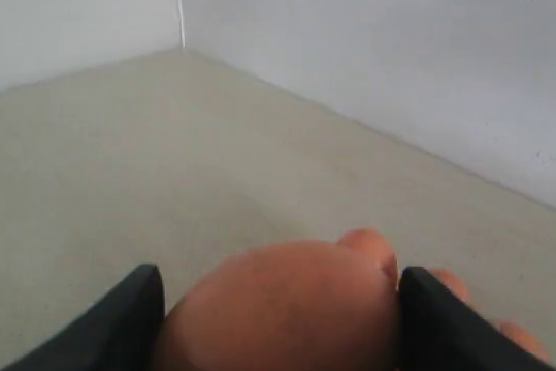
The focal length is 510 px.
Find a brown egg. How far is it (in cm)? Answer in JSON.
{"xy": [280, 344], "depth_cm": 8.5}
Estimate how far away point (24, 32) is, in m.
0.627
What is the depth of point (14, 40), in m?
0.623
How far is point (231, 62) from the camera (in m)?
0.735
